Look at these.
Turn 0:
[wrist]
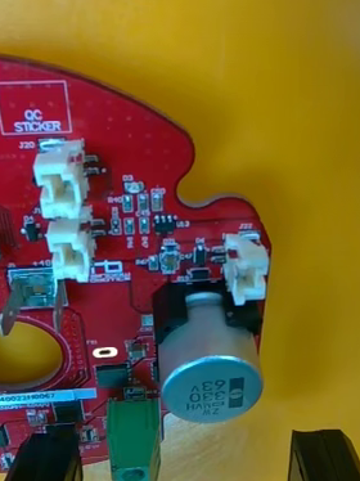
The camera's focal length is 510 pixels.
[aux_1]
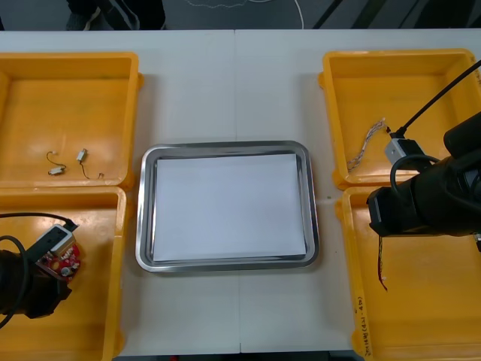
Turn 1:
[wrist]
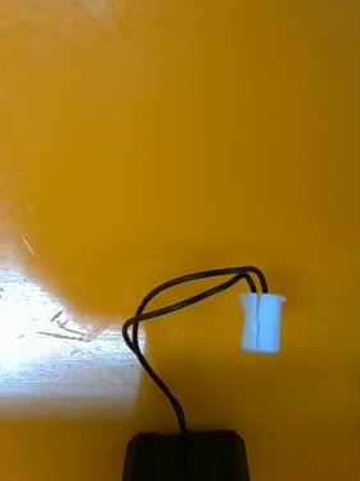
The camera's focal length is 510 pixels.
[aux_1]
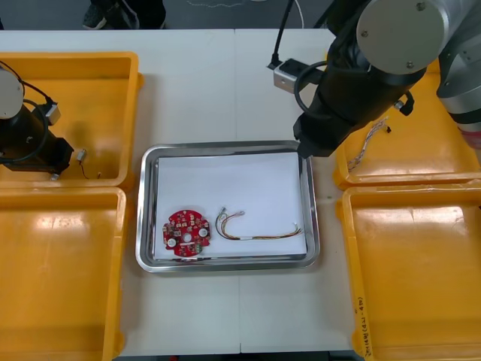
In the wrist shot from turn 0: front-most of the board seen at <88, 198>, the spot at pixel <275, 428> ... The board seen at <88, 198>
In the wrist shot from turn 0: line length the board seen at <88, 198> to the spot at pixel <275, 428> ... 7.4 centimetres
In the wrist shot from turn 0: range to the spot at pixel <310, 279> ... 10.0 centimetres
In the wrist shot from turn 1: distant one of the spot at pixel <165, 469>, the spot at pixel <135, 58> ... The spot at pixel <165, 469>
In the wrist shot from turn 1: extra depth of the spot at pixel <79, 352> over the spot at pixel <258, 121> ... 2.3 centimetres
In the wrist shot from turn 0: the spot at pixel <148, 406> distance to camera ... 9.9 centimetres
